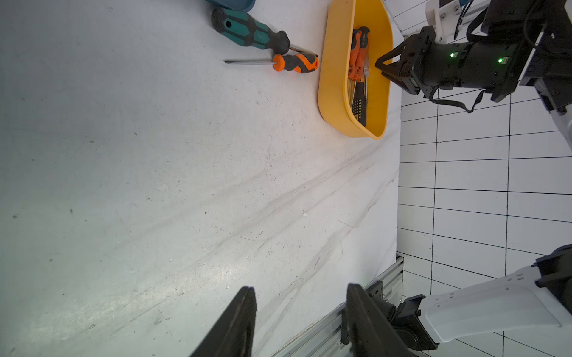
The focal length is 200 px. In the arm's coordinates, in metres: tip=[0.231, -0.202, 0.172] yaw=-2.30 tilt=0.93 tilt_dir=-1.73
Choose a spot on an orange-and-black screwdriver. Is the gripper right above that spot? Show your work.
Orange-and-black screwdriver: pixel (300, 62)
Going straight down, the gripper lands at: (179, 231)
Offset right in the image ≈ 0.152 m
Offset up in the image ≈ 0.203 m
Image right, in the arm's axes = (cos(yaw), sin(yaw)) = (cos(-2.30), sin(-2.30)) = (-0.666, -0.746)
Image up, in the arm's axes = (-sin(yaw), cos(yaw)) = (0.746, -0.666)
Move = offset right · image right + offset up · image up = 0.152 · (-0.666, -0.746) + 0.203 · (0.746, -0.666) = (0.050, -0.249) m
Target = tip + move = (0.231, -0.202) + (0.050, -0.249) = (0.281, -0.451) m
Distance to move = √(0.050² + (-0.249)²) = 0.254 m
Lined up (within 0.02 m)? 0.254 ≥ 0.02, so no
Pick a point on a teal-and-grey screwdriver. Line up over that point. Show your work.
Teal-and-grey screwdriver: pixel (235, 24)
Going straight down, the gripper lands at: (179, 231)
Offset right in the image ≈ 0.047 m
Offset up in the image ≈ 0.199 m
Image right, in the arm's axes = (cos(yaw), sin(yaw)) = (cos(-2.30), sin(-2.30)) = (-0.666, -0.746)
Image up, in the arm's axes = (-sin(yaw), cos(yaw)) = (0.746, -0.666)
Move = offset right · image right + offset up · image up = 0.047 · (-0.666, -0.746) + 0.199 · (0.746, -0.666) = (0.117, -0.168) m
Target = tip + move = (0.231, -0.202) + (0.117, -0.168) = (0.348, -0.370) m
Distance to move = √(0.117² + (-0.168)²) = 0.205 m
Lined up already (within 0.02 m)? 0.205 ≥ 0.02, so no
